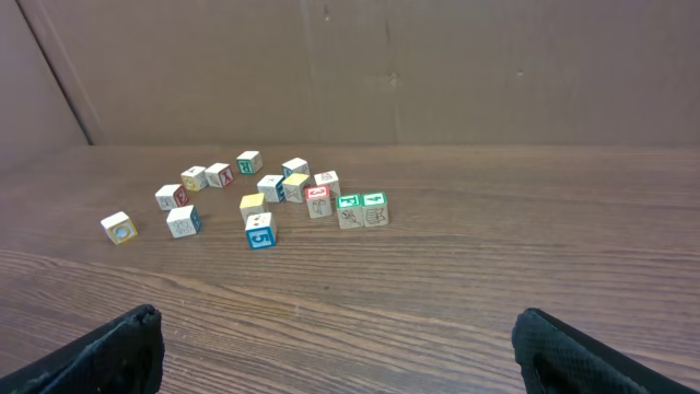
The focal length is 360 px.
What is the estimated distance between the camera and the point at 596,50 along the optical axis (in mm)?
479

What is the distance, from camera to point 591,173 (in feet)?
1.54

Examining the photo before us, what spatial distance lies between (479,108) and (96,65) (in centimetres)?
83.0

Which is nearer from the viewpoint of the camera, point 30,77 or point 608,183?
point 608,183

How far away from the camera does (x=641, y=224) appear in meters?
0.37

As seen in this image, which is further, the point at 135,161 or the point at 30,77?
the point at 30,77

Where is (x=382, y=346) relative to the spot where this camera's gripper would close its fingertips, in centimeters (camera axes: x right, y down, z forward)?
(2.9, 8.9, 19.5)

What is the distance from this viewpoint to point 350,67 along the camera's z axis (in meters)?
0.60

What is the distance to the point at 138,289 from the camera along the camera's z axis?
39.4 cm

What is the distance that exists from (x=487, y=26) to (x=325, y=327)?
0.47 metres

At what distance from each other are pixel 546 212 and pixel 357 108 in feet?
1.17

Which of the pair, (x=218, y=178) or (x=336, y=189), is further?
(x=218, y=178)

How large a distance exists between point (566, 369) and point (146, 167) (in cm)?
79.6

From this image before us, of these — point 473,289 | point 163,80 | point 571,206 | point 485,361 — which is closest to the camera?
point 485,361

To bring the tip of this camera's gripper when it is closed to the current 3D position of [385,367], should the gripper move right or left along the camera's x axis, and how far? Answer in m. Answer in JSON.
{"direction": "right", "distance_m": 0.030}

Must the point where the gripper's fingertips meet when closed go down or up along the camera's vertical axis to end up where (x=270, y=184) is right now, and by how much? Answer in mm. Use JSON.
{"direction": "up", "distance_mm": 51}

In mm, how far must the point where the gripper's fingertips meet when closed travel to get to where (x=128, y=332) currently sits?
52

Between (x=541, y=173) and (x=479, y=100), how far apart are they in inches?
6.05

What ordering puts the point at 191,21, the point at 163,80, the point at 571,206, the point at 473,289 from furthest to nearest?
the point at 163,80, the point at 191,21, the point at 571,206, the point at 473,289

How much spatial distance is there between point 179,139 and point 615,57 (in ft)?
2.73

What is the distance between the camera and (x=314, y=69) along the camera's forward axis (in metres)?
0.63

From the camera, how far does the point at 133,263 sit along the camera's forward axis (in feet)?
1.44

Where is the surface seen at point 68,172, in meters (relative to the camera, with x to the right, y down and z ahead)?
(-0.608, -0.050, 0.766)

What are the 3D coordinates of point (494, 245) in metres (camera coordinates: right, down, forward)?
(0.157, 0.053, 0.375)

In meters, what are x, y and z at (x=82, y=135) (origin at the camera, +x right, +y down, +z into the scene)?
(-0.709, -0.162, 0.943)

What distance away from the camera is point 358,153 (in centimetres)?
63.1

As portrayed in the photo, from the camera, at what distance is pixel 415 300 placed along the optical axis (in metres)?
0.33
